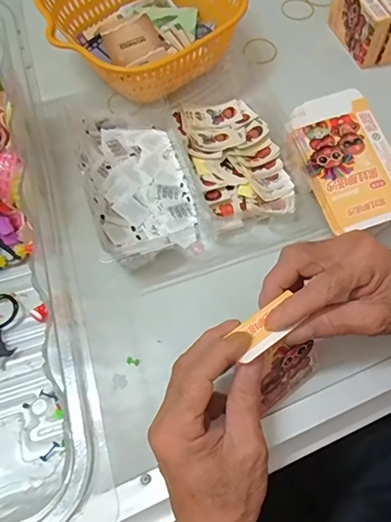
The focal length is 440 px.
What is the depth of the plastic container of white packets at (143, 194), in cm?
43.5
